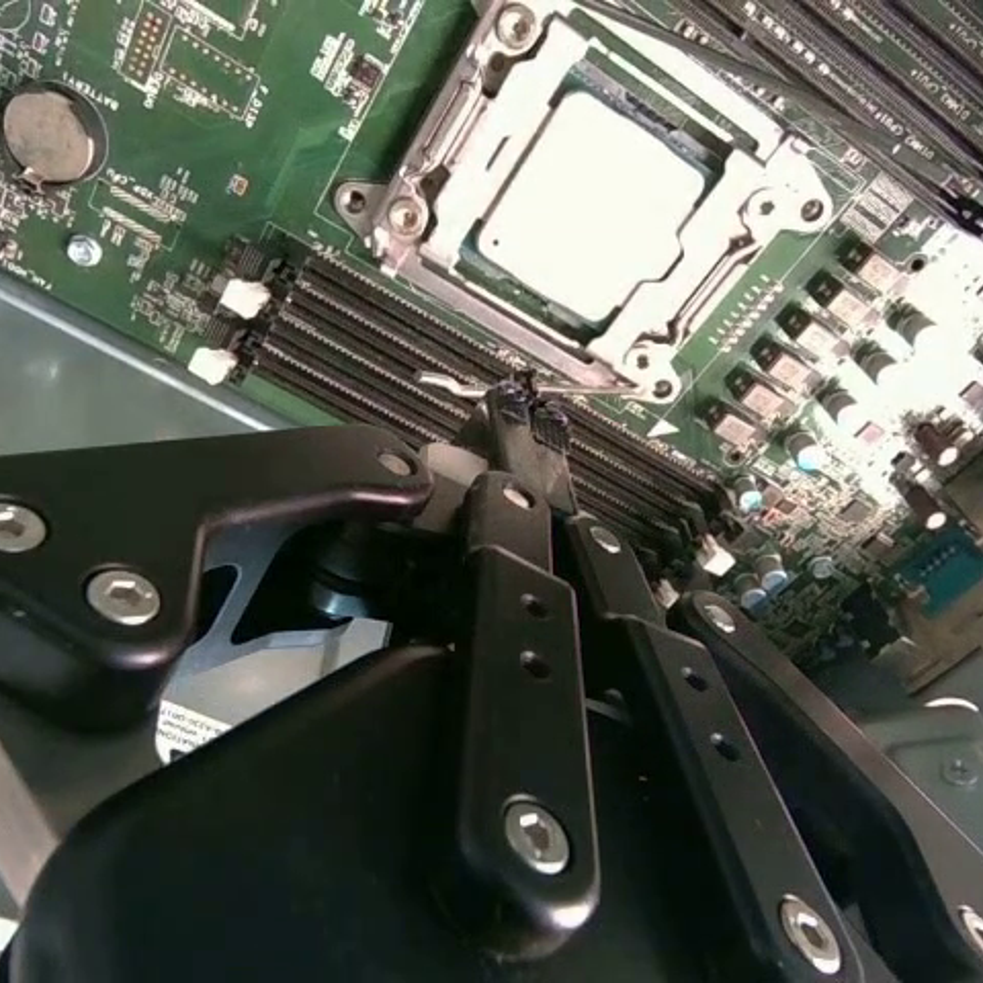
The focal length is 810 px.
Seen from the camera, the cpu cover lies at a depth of 18.8 cm.
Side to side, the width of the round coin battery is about 2.3 cm.
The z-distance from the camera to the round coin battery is 18.0 cm.
